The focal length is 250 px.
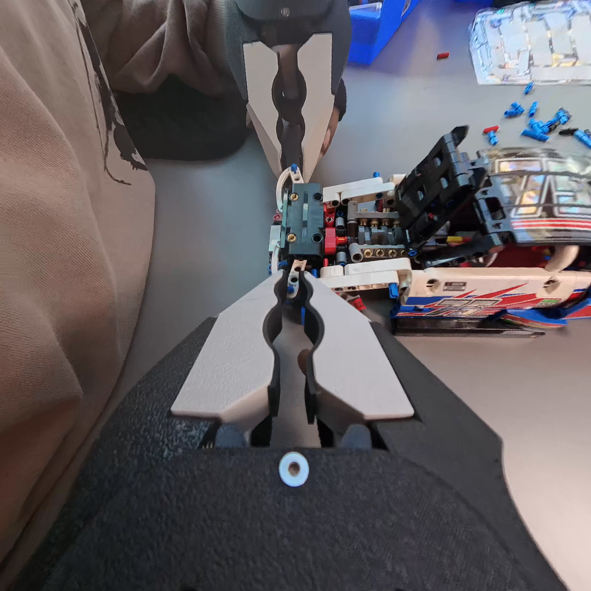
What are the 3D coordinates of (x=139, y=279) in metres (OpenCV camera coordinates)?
(-0.127, -0.013, 0.202)

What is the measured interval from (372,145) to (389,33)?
0.216m

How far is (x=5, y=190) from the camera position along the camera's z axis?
10.5cm

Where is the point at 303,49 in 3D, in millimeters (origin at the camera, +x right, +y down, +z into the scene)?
(6, -176, 177)

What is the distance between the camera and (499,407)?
0.502ft

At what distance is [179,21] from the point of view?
23.6cm

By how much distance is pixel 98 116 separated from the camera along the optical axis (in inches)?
7.52

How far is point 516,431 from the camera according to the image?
147mm

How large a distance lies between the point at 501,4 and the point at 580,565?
0.661 metres

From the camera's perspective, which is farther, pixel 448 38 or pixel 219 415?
pixel 448 38

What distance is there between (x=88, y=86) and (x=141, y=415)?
0.788 ft

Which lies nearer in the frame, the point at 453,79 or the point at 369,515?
the point at 369,515

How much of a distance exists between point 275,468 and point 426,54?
1.659 feet

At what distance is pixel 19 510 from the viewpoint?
0.135m

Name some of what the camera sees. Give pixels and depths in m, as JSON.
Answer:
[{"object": "white beam", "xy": [294, 281], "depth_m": 0.134}, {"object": "car", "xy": [480, 288], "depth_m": 0.142}, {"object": "shiny sheet", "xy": [531, 44], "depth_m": 0.316}, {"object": "blue box", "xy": [377, 32], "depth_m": 0.297}, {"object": "black block", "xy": [303, 220], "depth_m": 0.165}]

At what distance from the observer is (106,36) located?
0.821 ft

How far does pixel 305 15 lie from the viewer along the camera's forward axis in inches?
6.81

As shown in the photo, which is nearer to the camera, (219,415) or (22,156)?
(219,415)
